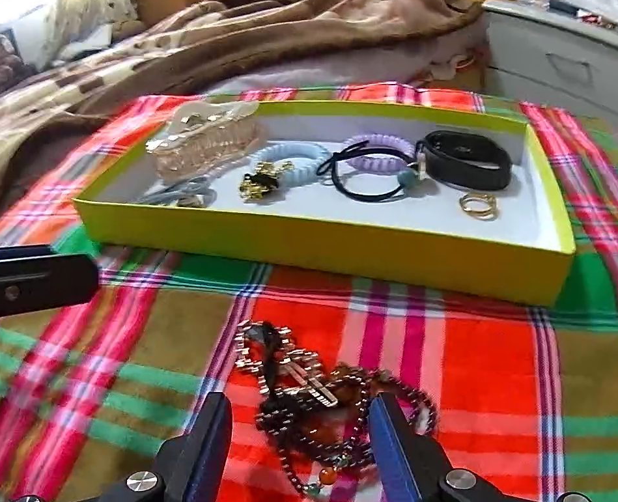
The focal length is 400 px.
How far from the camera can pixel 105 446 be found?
13.1 centimetres

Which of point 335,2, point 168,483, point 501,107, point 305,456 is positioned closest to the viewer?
point 168,483

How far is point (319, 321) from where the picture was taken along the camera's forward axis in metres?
0.17

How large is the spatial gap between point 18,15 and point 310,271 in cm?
268.9

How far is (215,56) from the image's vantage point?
598 mm

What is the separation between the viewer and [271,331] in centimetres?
16.5

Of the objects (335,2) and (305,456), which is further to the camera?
(335,2)

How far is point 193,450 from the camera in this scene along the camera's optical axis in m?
0.08

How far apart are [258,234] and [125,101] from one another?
0.49m

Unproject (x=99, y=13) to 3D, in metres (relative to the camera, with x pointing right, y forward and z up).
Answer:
(-1.292, 1.975, 1.564)

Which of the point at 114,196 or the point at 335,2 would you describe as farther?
the point at 335,2

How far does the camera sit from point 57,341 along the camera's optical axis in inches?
6.96

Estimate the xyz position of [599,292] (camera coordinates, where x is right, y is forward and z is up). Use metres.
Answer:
(0.148, 0.165, -0.015)

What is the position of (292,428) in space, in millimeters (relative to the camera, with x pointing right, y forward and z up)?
(-6, 131, -62)

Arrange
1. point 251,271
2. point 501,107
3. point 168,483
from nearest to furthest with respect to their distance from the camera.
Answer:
point 168,483, point 251,271, point 501,107

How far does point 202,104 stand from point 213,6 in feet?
4.09

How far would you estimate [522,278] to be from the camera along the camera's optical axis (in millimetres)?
157

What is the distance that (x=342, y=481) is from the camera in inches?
4.65

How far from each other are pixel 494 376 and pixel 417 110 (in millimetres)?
200

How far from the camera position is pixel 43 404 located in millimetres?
147

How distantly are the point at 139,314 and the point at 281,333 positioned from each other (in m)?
0.07

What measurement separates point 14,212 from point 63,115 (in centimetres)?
25.8

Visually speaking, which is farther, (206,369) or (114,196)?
(114,196)
